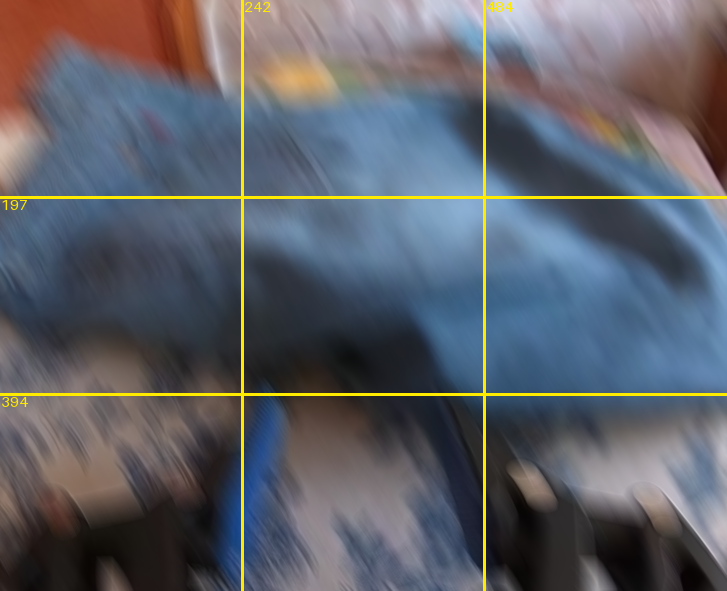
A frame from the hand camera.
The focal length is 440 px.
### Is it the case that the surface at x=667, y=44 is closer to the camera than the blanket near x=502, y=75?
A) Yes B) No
B

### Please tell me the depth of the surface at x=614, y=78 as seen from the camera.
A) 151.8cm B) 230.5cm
A

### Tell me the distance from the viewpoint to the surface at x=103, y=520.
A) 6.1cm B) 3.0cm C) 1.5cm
A

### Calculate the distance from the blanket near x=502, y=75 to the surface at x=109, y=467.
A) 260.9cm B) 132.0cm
B

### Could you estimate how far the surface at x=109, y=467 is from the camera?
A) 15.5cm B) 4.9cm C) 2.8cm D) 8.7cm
A

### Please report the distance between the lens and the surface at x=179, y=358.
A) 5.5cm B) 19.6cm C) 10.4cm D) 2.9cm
B

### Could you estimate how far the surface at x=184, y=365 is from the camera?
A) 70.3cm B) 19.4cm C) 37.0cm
B

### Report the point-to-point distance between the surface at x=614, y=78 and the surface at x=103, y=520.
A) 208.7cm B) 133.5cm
A

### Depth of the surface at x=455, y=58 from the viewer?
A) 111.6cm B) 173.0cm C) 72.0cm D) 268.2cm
B

